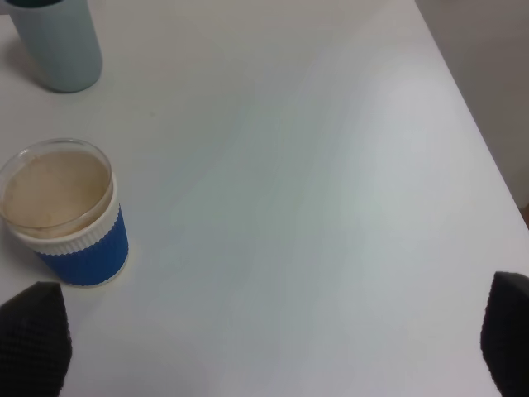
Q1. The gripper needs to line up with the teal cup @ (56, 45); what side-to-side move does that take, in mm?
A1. Roughly 179 millimeters left.

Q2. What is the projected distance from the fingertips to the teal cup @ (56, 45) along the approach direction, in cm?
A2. About 38 centimeters, forward only.

